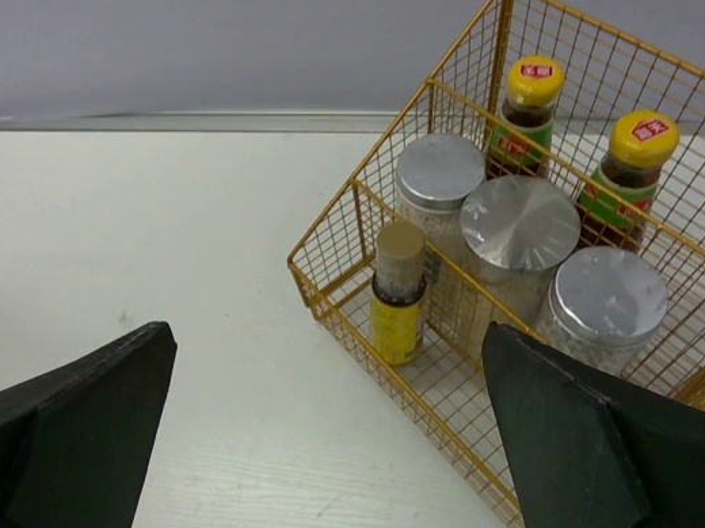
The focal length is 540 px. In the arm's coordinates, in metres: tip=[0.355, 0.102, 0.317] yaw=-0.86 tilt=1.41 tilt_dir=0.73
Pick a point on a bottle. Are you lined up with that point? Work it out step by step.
Bottle: pixel (536, 77)
Where the gripper would land if lowered vertically: (391, 497)
Error right in the image ≈ 0.112 m
Error up in the image ≈ 0.196 m
Image right, in the arm's axes = (cos(yaw), sin(yaw)) = (cos(-0.86), sin(-0.86)) = (0.652, -0.758)
Image up, in the arm's axes = (-sin(yaw), cos(yaw)) = (0.758, 0.652)
Move = error right × image right + error up × image up = 0.112 × (0.652, -0.758) + 0.196 × (0.758, 0.652) = (0.222, 0.043) m
New position = tip + move = (0.355, 0.102) + (0.222, 0.043) = (0.577, 0.145) m
Length of the move = √(0.222² + 0.043²) = 0.226 m
Lined up (within 0.02 m)? 0.226 ≥ 0.02, so no
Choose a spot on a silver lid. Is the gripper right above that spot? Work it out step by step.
Silver lid: pixel (439, 168)
Where the gripper would land if lowered vertically: (391, 497)
Error right in the image ≈ 0.053 m
Error up in the image ≈ 0.167 m
Image right, in the arm's axes = (cos(yaw), sin(yaw)) = (cos(-0.86), sin(-0.86)) = (0.652, -0.758)
Image up, in the arm's axes = (-sin(yaw), cos(yaw)) = (0.758, 0.652)
Move = error right × image right + error up × image up = 0.053 × (0.652, -0.758) + 0.167 × (0.758, 0.652) = (0.161, 0.069) m
New position = tip + move = (0.355, 0.102) + (0.161, 0.069) = (0.516, 0.171) m
Length of the move = √(0.161² + 0.069²) = 0.175 m
Lined up (within 0.02 m)? 0.175 ≥ 0.02, so no
